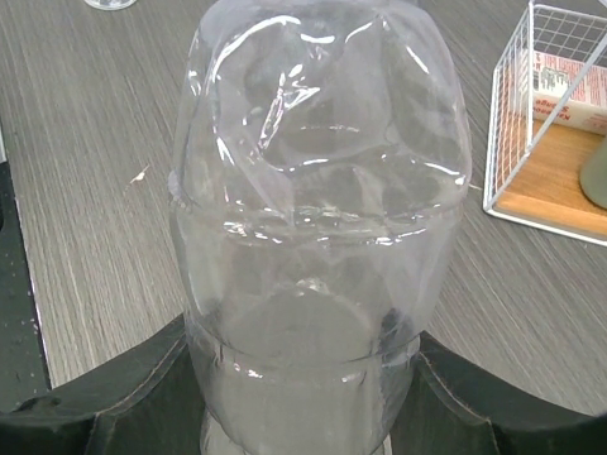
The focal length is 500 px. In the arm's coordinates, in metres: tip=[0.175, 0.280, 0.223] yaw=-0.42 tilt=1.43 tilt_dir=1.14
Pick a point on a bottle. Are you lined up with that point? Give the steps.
Bottle: pixel (319, 181)
Spot straight below the gripper: (298, 316)
Error right in the picture: about -0.002 m
Error up in the picture: about -0.012 m, after correcting for the viewing angle (in raw pixels, the point is above the landing spot)
Picture right, in the arm's axes = (cos(yaw), sin(yaw)) = (cos(-0.42), sin(-0.42)) = (0.913, -0.408)
Picture up, in the arm's axes = (-sin(yaw), cos(yaw)) = (0.408, 0.913)
Move = error right * picture right + error up * picture up = -0.002 * (0.913, -0.408) + (-0.012) * (0.408, 0.913) = (-0.007, -0.010) m
Goal = tip + move = (0.175, 0.280) + (-0.007, -0.010) = (0.168, 0.270) m
Distance to move = sqrt((-0.007)^2 + (-0.010)^2) = 0.012 m
Lined up (within 0.02 m)? 0.012 < 0.02, so yes
